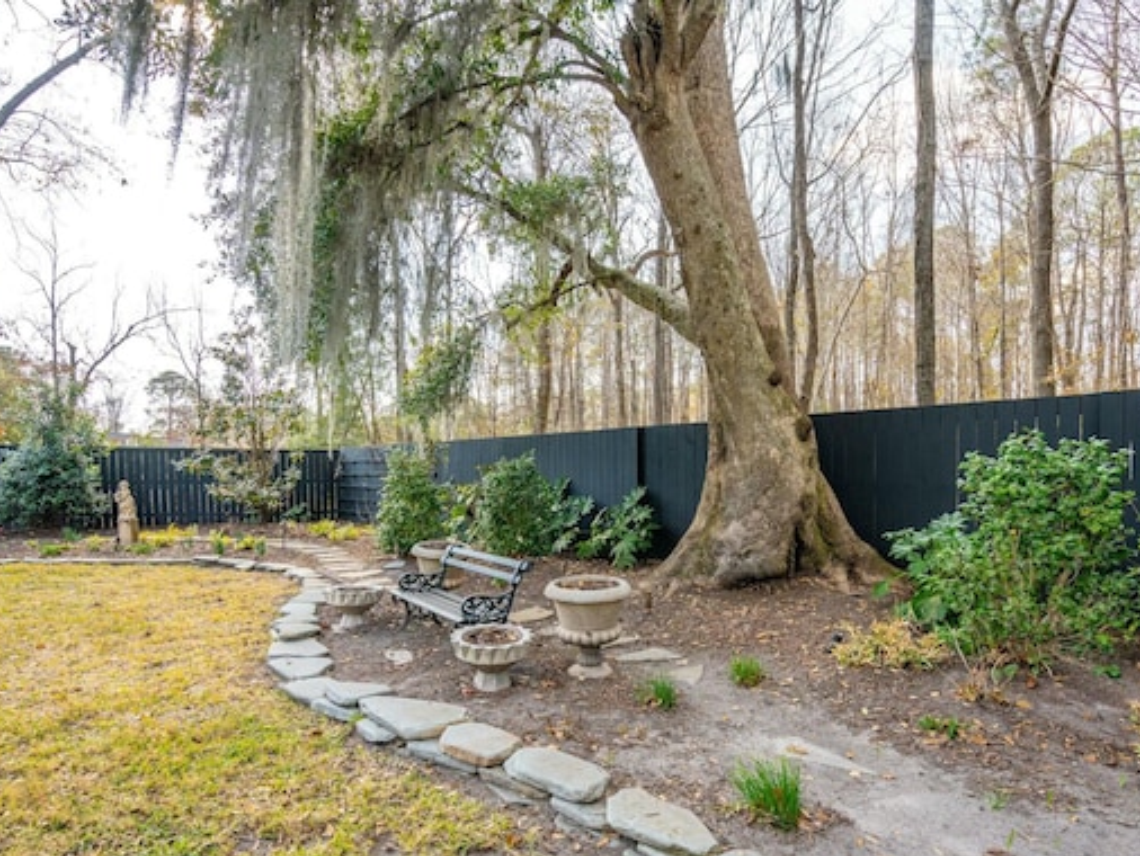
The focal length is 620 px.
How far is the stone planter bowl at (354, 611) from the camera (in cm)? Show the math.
Opposite edges: (326, 595), (382, 595)
Actual size ≈ 35.8 cm
Apparent size = 382 - 326 = 56 px
Distance from the camera = focal length × actual size / apparent size = 620 × 35.8 / 56 = 396.4 cm
